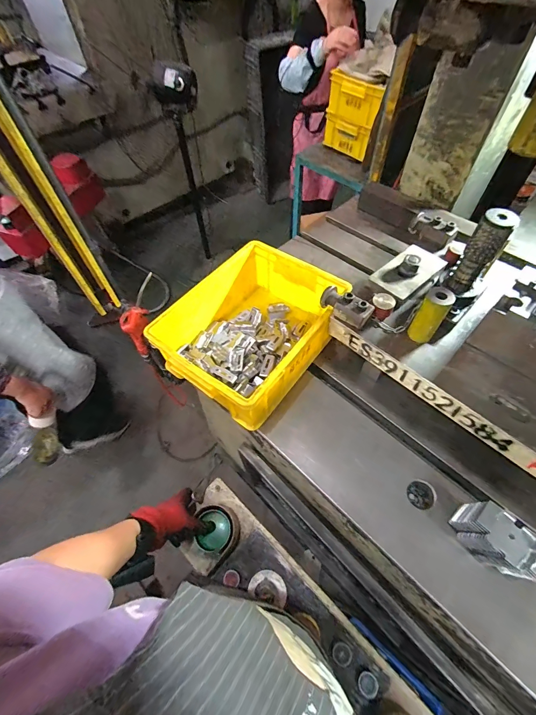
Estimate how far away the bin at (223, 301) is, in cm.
66.7
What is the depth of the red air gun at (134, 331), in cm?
73.5
